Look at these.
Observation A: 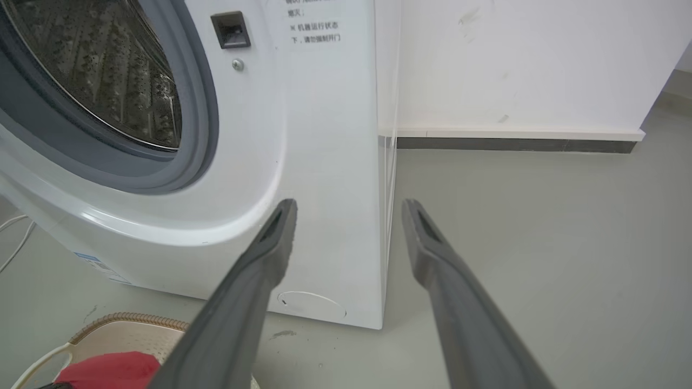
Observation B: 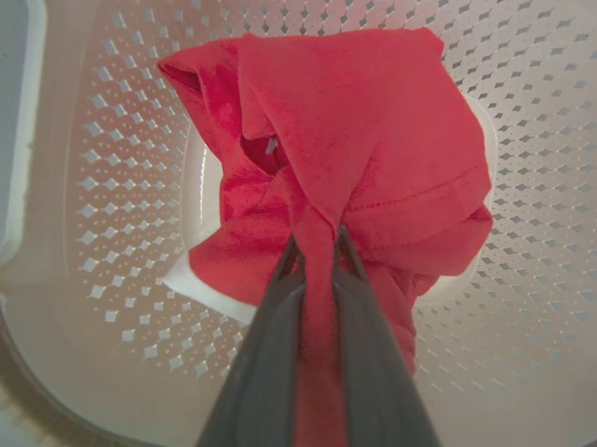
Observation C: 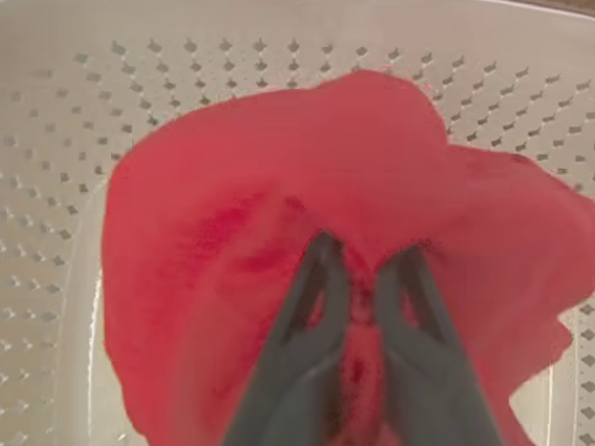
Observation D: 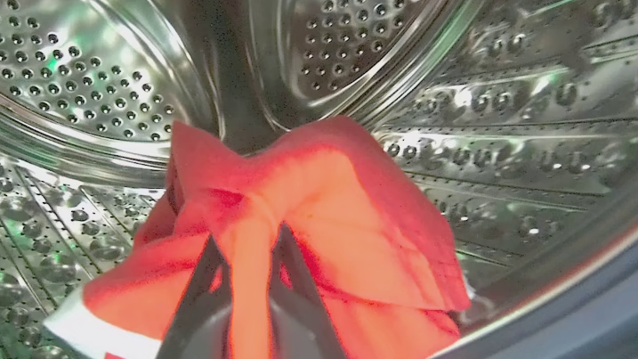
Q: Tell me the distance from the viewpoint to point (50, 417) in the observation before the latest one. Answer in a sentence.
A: From the lens, point (50, 417) in the observation before the latest one is about 11.3 inches away.
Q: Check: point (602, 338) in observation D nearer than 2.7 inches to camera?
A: Nope
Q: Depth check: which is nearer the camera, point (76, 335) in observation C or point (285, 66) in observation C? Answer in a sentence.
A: Measured from the camera, the closer of point (76, 335) in observation C and point (285, 66) in observation C is point (285, 66) in observation C.
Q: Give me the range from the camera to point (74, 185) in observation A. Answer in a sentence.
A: Point (74, 185) in observation A is at a depth of 14.3 inches.
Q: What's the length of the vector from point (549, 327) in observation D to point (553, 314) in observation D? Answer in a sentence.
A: The Euclidean distance from point (549, 327) in observation D to point (553, 314) in observation D measures 0.2 inches.
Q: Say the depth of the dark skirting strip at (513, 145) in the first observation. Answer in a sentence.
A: The dark skirting strip at (513, 145) in the first observation appears at a camera distance of 31.5 inches.
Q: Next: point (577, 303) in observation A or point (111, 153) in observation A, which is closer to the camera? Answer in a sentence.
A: Looking at point (577, 303) in observation A and point (111, 153) in observation A, what sits nearer the lens is point (111, 153) in observation A.
